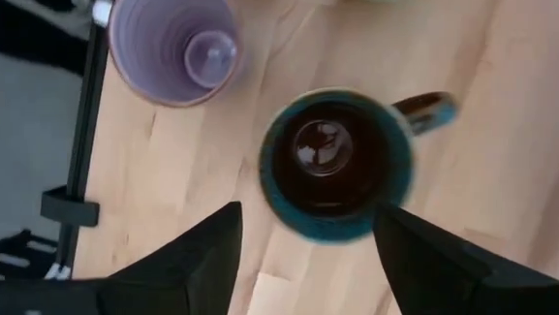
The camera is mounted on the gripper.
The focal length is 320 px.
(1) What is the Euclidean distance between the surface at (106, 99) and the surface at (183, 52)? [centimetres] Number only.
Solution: 9.3
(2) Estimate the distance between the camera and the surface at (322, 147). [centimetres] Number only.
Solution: 29.8
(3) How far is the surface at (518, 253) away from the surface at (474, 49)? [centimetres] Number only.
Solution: 20.8
